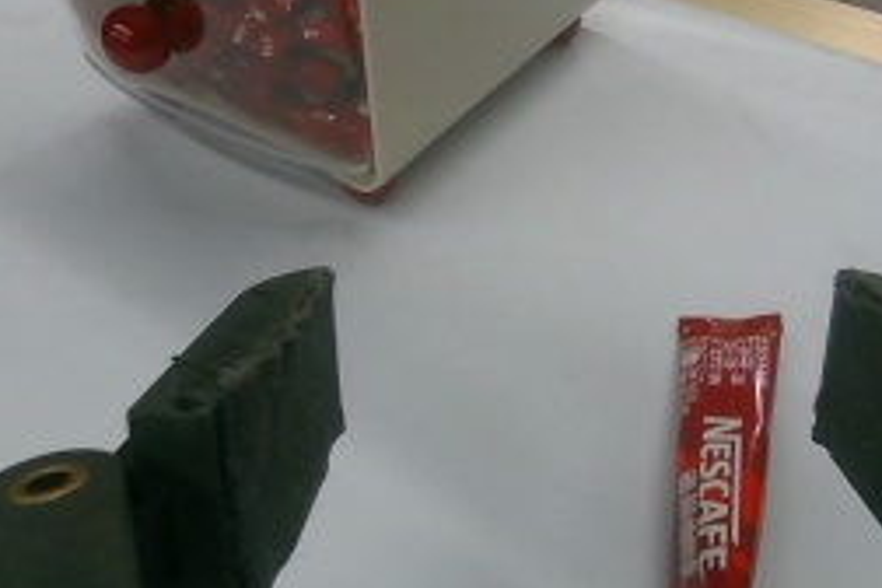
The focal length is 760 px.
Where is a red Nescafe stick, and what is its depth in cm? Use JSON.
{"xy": [729, 344], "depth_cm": 19.0}
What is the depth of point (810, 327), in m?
0.211
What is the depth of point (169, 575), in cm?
6.9
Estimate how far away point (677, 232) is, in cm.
23.6
